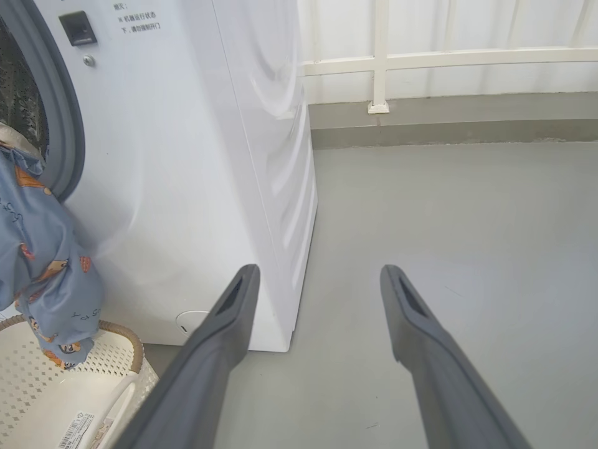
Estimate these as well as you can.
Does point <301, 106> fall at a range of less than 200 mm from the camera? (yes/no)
No.
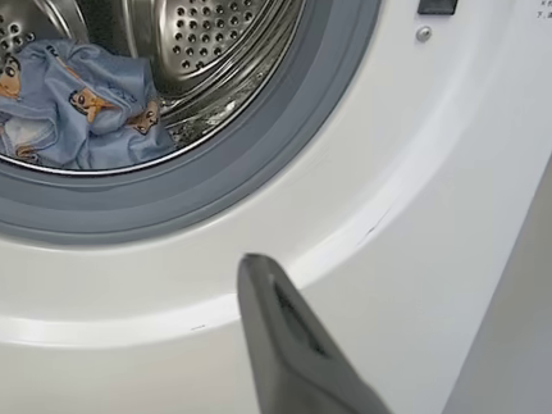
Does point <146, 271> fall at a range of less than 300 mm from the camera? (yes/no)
No.
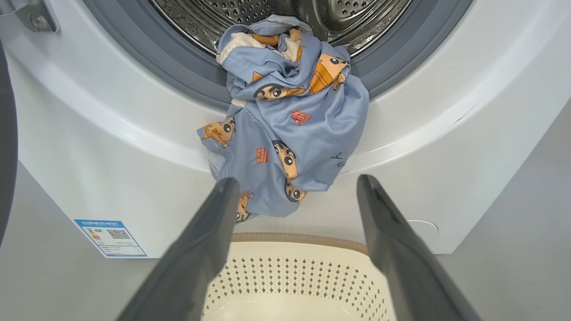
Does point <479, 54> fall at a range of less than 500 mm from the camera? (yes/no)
Yes.
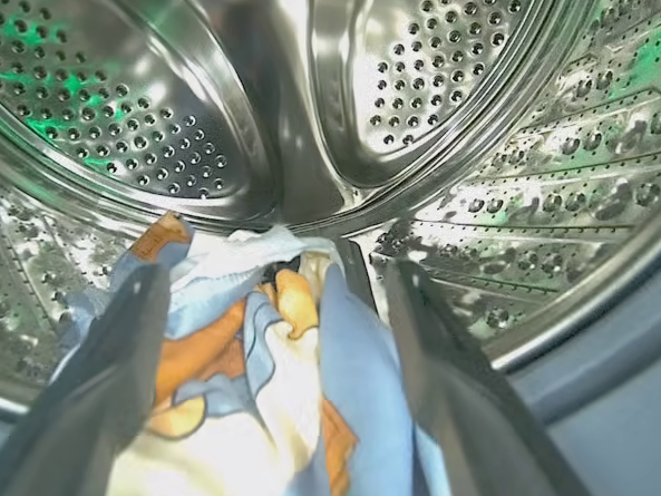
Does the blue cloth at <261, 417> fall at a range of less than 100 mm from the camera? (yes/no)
No.
